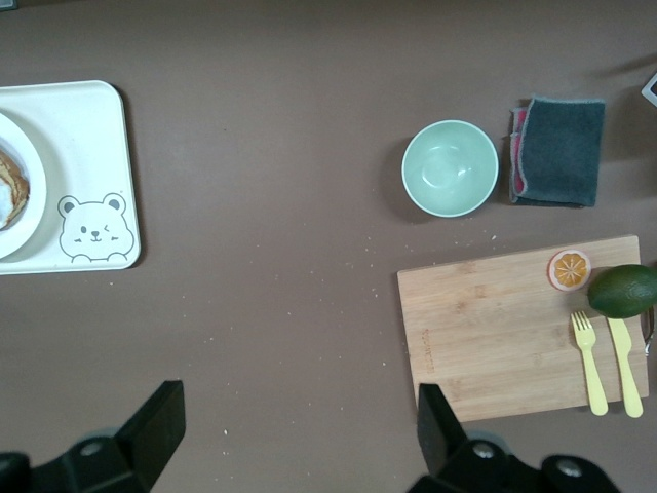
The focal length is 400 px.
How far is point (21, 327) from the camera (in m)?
0.616
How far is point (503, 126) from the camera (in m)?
0.537
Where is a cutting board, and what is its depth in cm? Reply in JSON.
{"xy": [491, 338], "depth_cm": 56.4}
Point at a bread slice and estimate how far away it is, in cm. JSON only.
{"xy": [14, 187], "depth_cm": 56.8}
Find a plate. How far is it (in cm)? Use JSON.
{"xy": [16, 146], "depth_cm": 57.2}
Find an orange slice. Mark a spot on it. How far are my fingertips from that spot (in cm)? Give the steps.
Where the fingertips would meet: pixel (304, 392), depth ≈ 16.4 cm
Orange slice: pixel (569, 269), depth ≈ 54.1 cm
Ahead = object depth − fingertip depth = 54.1 − 16.4 = 37.7 cm
Right of the fingertips ≈ 33.7 cm
Down from the fingertips ≈ -3.0 cm
Straight-line distance = √(ahead² + right² + down²) = √(37.7² + 33.7² + (-3.0)²) = 50.7 cm
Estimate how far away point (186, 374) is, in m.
0.613
